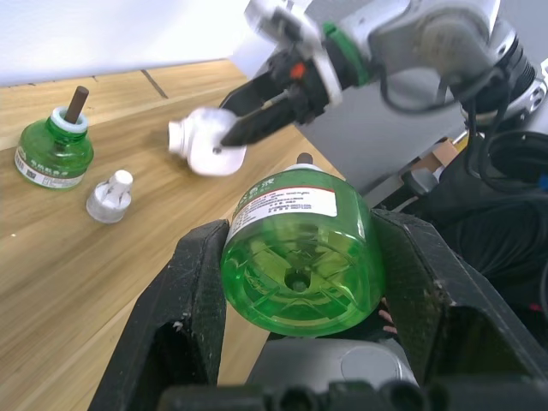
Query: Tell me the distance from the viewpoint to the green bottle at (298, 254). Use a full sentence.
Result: The green bottle at (298, 254) appears at a camera distance of 0.085 m.
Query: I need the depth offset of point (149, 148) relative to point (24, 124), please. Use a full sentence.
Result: Point (149, 148) is more remote from the camera than point (24, 124) by 0.059 m.
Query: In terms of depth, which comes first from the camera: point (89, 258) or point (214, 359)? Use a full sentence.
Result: Measured from the camera, the closer of point (89, 258) and point (214, 359) is point (214, 359).
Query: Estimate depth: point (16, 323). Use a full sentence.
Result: The camera sees point (16, 323) at a depth of 0.195 m.
